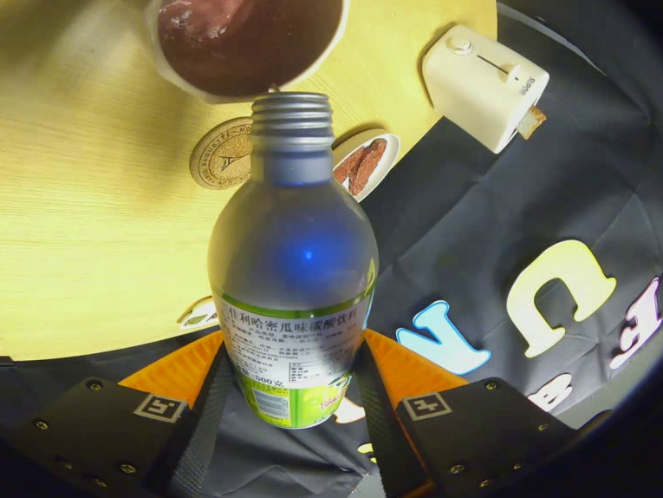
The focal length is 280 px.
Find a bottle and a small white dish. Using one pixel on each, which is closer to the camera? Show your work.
Bottle: at (292, 241), depth ≈ 7.8 cm
Small white dish: at (361, 140), depth ≈ 38.7 cm
Depths: 7.8 < 38.7
Closer: bottle
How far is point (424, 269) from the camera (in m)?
0.629
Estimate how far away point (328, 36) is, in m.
0.112
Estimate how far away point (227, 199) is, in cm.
32.1
